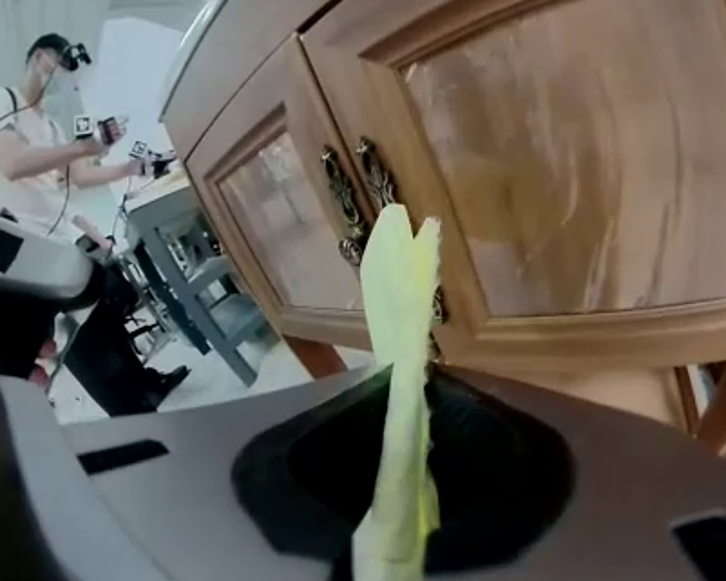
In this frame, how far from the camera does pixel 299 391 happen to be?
8.7cm

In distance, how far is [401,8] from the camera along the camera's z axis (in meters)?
0.089

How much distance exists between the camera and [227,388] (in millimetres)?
1172

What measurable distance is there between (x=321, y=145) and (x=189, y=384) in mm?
1620

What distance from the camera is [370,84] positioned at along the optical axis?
0.126 metres

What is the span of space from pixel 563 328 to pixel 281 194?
10.02 inches

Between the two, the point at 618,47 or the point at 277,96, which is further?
the point at 277,96

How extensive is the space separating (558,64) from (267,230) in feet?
0.966

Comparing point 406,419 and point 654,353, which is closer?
point 406,419

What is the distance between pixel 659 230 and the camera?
8.8 cm

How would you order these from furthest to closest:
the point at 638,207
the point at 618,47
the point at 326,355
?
the point at 326,355
the point at 638,207
the point at 618,47

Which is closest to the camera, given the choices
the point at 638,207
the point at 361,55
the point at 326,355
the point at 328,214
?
the point at 638,207

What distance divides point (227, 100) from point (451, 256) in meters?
0.238

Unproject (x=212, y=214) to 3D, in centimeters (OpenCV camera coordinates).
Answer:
(-20.7, -9.4, 34.8)

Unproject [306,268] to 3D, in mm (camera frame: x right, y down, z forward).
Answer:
(-59, -22, 290)

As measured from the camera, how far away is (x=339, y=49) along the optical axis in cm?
12.1

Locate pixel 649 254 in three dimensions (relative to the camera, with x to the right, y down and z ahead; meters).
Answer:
(0.152, -0.011, 0.098)

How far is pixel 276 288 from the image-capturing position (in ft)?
1.212

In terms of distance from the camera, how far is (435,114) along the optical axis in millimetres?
122

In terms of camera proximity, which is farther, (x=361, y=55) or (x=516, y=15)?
(x=361, y=55)

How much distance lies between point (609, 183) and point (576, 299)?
0.077 meters

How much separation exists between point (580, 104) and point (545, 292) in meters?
0.114

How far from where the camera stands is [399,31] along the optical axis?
9.8 cm
